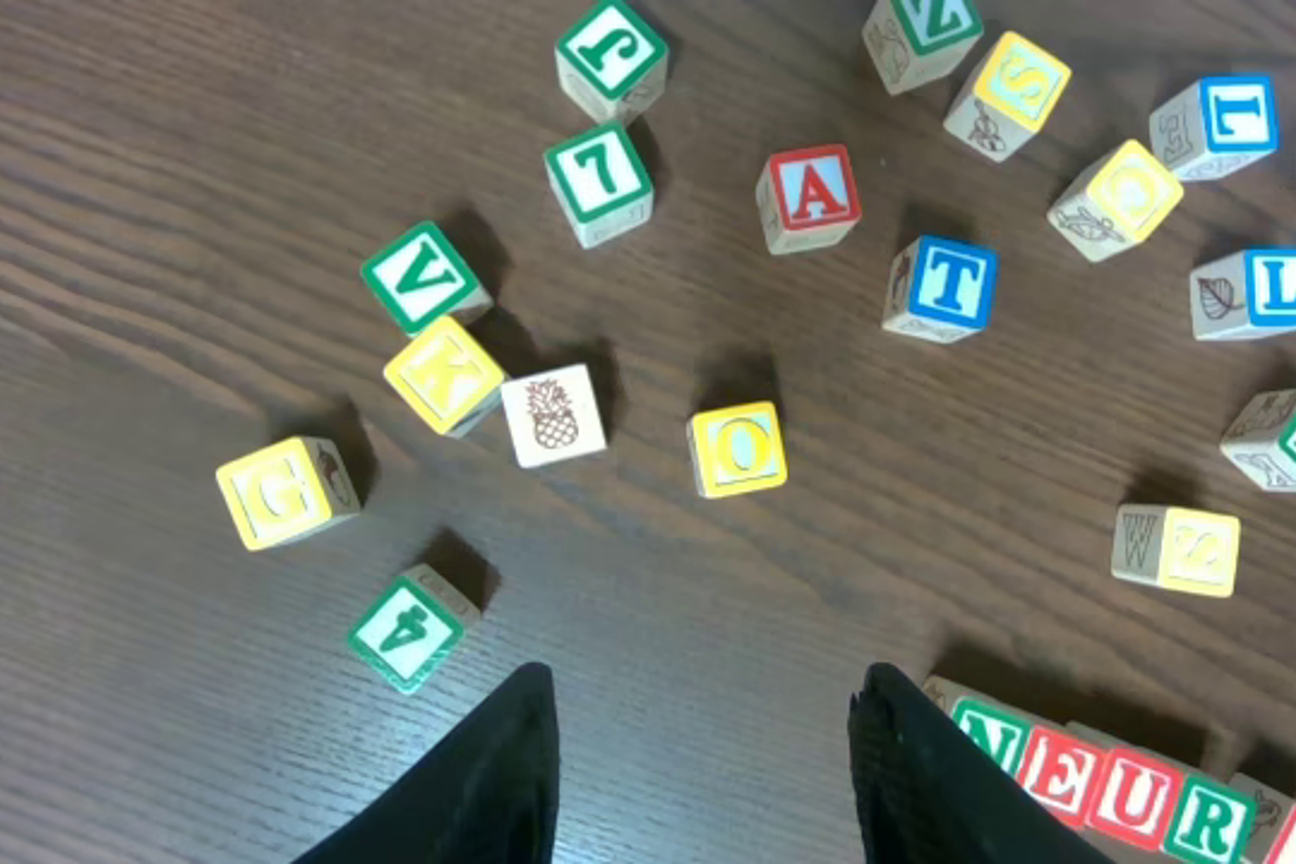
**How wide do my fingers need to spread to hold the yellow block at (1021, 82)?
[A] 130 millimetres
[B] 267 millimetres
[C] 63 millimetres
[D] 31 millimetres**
D

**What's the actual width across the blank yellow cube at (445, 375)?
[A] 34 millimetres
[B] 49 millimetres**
A

